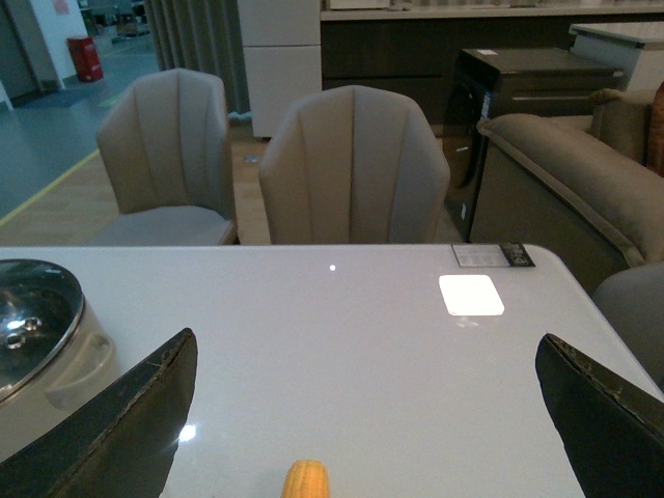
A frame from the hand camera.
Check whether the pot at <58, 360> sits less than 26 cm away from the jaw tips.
No.
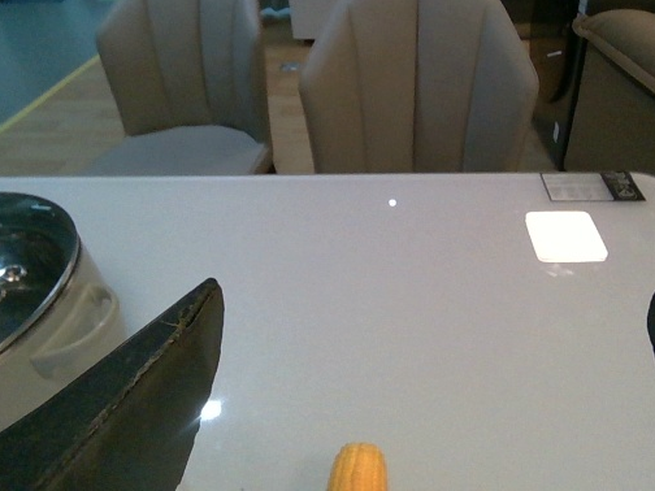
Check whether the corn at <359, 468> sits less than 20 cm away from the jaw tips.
No.
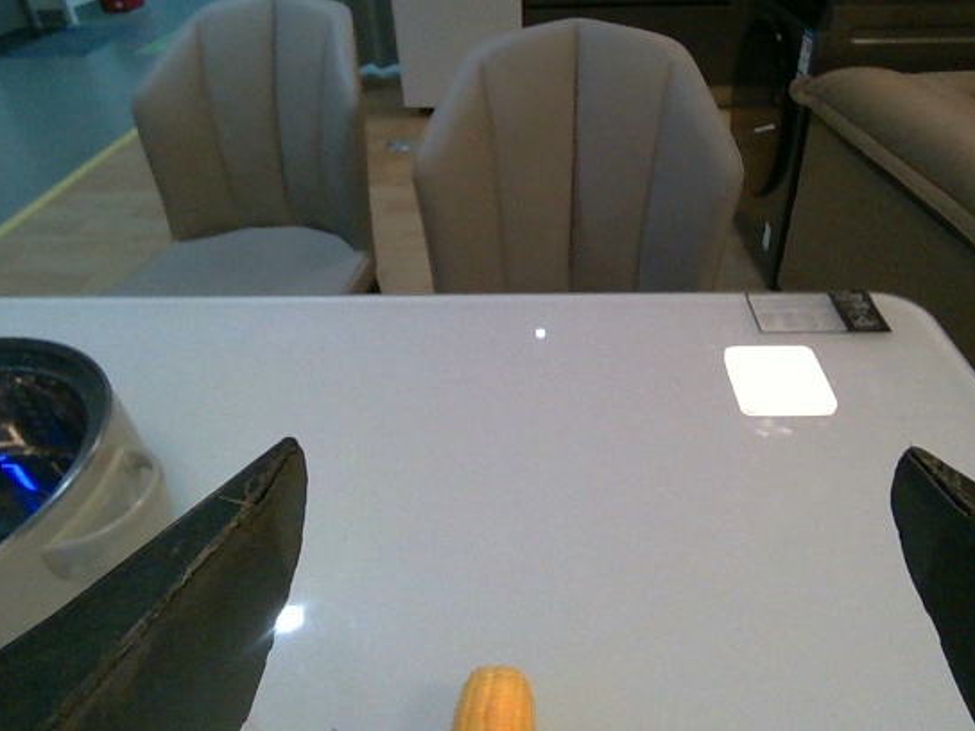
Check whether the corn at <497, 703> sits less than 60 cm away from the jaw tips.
Yes.
